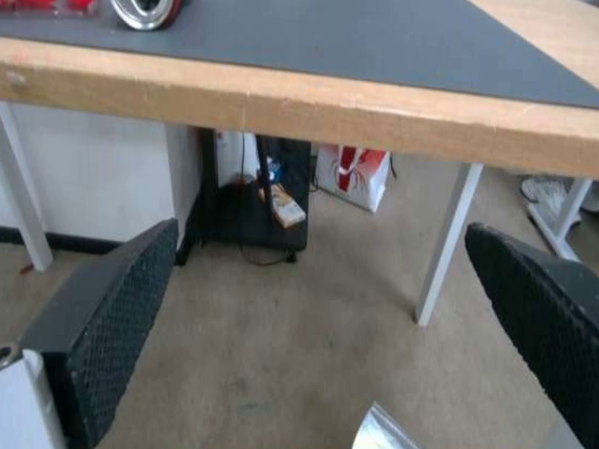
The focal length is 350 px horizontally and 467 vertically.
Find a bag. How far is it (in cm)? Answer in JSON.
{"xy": [351, 172], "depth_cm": 140.1}
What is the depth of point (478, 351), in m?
1.027
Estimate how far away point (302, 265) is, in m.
1.208
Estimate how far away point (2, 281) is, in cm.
105.5
